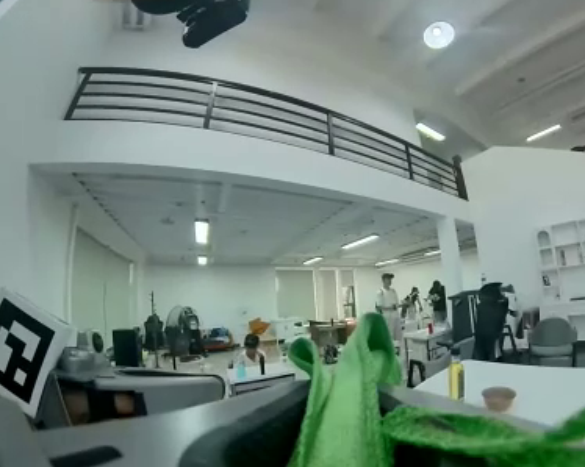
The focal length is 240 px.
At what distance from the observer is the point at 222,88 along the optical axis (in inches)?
103.48

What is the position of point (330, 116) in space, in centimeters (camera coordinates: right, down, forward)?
(47.3, -159.3, 305.4)

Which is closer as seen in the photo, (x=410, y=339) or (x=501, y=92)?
(x=410, y=339)

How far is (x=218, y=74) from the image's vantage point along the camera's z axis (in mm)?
2742

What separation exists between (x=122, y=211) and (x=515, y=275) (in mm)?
6231

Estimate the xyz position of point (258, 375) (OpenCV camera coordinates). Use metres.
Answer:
(-0.334, 1.239, 1.873)

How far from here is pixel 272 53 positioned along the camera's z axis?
3110 millimetres

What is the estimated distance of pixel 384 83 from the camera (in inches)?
145.51

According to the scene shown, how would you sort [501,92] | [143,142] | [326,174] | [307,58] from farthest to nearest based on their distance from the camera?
1. [501,92]
2. [307,58]
3. [326,174]
4. [143,142]

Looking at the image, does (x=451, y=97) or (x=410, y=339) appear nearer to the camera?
(x=410, y=339)

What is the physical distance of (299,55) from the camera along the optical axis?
3274mm

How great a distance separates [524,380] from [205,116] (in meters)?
3.183

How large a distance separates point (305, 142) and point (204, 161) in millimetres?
1293

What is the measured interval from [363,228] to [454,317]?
251.1cm

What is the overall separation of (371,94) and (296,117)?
69.63 inches

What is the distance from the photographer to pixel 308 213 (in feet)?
12.307

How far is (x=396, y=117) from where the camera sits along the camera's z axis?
385.7 cm

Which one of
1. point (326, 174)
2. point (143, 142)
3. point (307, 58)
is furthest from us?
point (307, 58)

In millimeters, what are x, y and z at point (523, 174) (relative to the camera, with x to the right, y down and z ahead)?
(3694, -1140, 2775)

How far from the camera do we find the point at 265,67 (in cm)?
301.0

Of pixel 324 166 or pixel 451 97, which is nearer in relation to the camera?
pixel 324 166

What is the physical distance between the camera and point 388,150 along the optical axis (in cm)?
346.5

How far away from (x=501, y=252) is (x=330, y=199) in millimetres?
2994
